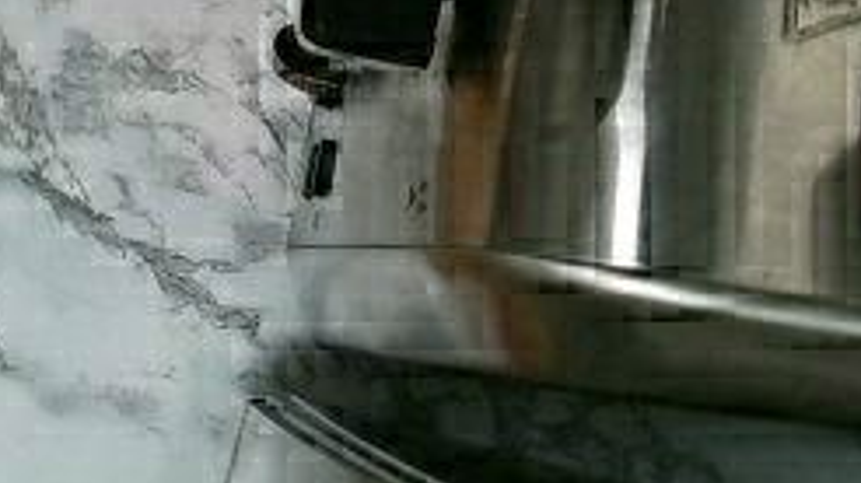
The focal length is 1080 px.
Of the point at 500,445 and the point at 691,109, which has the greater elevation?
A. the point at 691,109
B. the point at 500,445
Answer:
A
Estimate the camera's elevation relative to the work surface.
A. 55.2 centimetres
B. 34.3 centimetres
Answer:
B
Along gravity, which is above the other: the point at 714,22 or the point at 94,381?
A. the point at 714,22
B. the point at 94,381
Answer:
A
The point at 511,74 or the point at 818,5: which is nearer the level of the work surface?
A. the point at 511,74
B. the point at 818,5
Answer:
A
